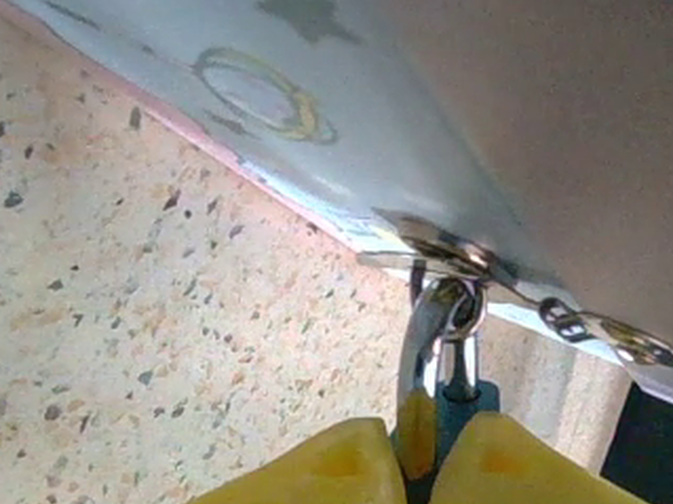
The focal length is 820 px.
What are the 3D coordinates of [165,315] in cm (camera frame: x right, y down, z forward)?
(-2.5, 0.9, 12.7)

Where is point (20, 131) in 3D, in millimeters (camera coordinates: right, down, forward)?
(-35, -14, 94)

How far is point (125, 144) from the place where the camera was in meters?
0.107

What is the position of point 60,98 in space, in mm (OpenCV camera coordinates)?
(-32, -18, 96)

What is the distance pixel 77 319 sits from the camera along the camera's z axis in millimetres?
112

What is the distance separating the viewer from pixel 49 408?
4.48 inches

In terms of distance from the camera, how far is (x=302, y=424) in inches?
7.01

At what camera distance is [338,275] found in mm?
168

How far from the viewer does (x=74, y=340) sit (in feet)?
0.371

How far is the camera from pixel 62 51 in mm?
94

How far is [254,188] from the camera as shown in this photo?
134mm

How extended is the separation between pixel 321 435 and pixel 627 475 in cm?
65.9

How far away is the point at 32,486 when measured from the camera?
11.6cm
